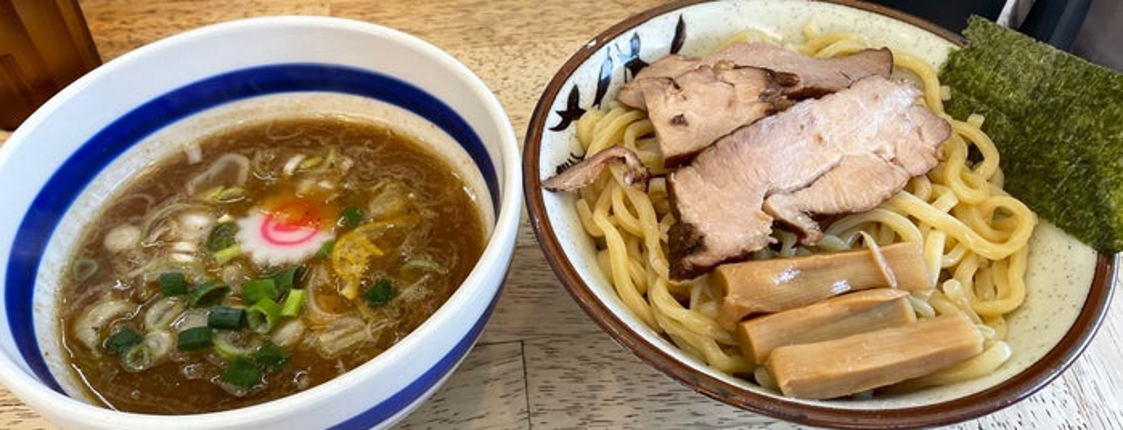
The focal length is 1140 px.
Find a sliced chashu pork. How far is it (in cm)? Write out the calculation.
Position in the image: (800, 172)
Endpoints: (669, 233), (929, 111)
Apparent size = √((929 − 669)² + (233 − 111)²) = 287 px
True size ≈ 10.0 cm
Distance from the camera = focal length × true size ÷ apparent size = 1140 × 10.0 ÷ 287 = 39.7 cm
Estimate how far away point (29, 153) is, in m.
0.348
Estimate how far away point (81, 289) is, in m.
0.356
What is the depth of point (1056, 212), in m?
0.392
